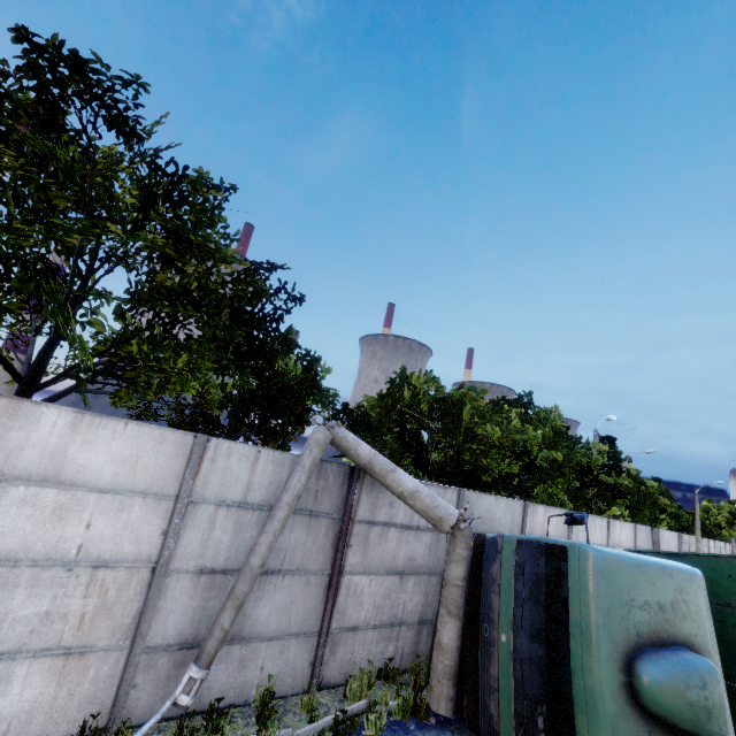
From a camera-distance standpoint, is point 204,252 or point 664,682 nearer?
point 664,682

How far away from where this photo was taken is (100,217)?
6828mm

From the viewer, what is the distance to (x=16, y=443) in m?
4.43

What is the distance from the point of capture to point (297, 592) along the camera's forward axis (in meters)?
6.22

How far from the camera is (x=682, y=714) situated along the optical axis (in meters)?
4.05

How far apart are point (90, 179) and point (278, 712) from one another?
915 cm

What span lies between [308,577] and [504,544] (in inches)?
133

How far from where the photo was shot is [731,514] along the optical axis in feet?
232

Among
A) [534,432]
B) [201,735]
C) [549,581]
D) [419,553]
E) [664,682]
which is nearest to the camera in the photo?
[664,682]

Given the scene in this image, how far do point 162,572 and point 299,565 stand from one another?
6.96ft

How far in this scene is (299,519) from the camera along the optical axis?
6371 millimetres

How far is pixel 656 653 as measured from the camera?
439 centimetres

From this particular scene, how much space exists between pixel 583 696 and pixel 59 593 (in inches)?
254

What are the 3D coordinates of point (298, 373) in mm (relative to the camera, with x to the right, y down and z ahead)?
(-2436, 181, 12883)

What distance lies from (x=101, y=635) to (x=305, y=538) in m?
2.90

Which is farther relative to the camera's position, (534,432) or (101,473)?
(534,432)

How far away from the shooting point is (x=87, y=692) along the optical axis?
14.9 ft

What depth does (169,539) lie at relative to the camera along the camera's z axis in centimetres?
521

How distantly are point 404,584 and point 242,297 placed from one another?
6.87m

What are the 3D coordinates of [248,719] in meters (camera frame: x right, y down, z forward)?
(-1.72, 5.07, 5.31)

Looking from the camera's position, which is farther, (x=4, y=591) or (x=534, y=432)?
(x=534, y=432)

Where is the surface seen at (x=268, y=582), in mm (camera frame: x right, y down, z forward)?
(-1608, 3467, 5949)

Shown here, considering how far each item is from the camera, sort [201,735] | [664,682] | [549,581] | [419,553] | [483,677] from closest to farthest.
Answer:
[664,682], [201,735], [483,677], [549,581], [419,553]
